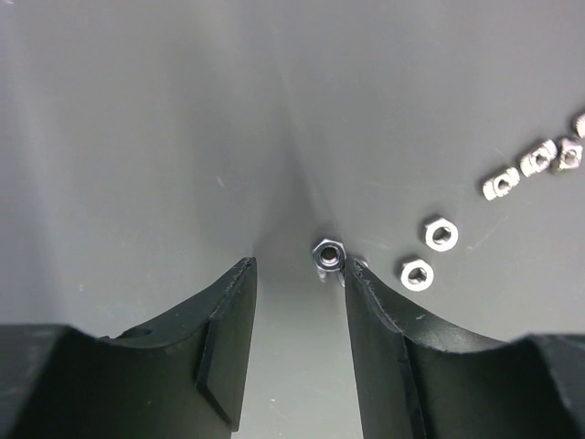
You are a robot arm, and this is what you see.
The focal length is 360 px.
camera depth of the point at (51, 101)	5.4 in.
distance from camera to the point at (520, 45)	5.2 in.
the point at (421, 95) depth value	5.4 in.
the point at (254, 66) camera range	5.3 in.
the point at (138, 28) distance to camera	5.1 in.
